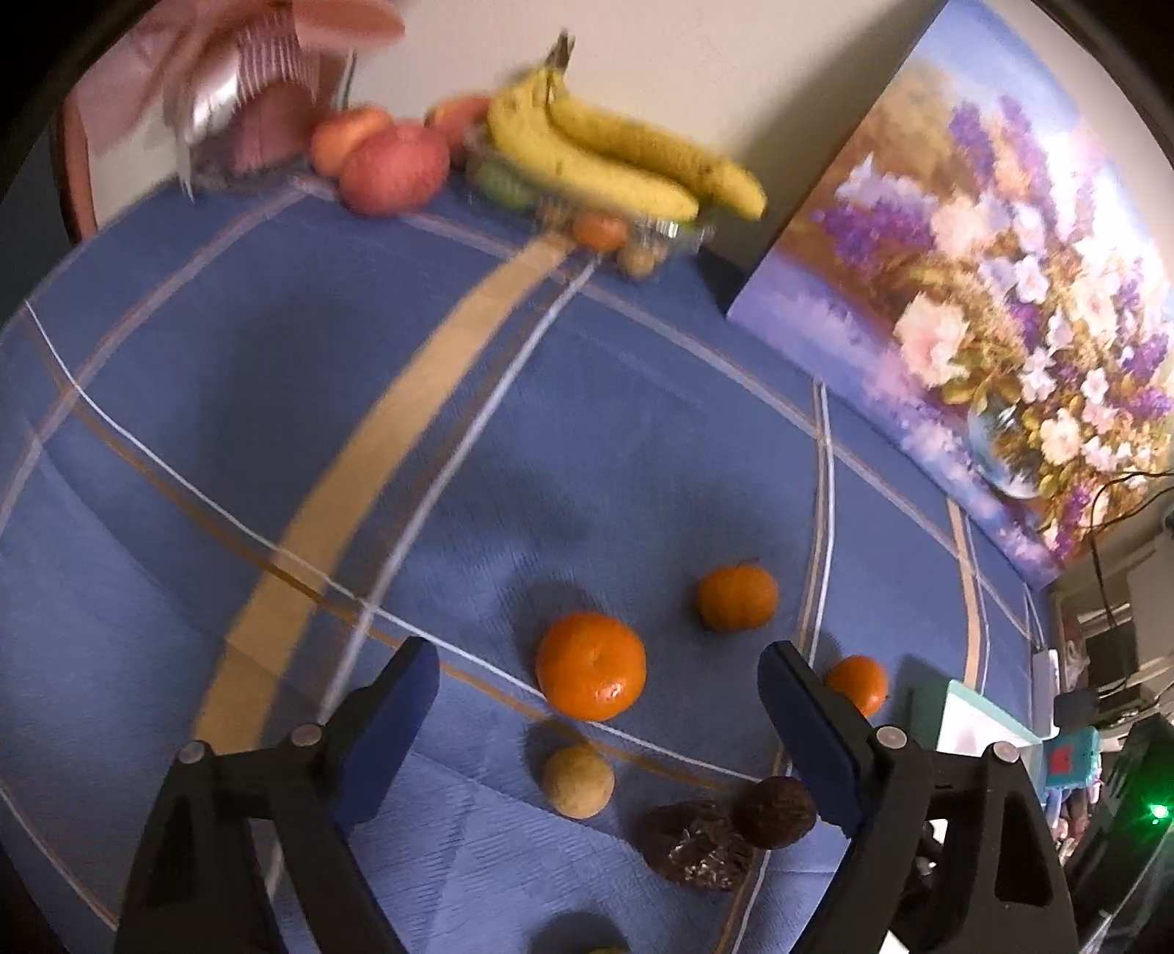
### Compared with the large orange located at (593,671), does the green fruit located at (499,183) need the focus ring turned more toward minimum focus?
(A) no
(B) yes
A

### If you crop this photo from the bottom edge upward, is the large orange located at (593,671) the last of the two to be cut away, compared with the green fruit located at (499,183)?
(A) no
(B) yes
A

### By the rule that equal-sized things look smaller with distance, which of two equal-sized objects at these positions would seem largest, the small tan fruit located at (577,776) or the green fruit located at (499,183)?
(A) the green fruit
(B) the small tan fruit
B

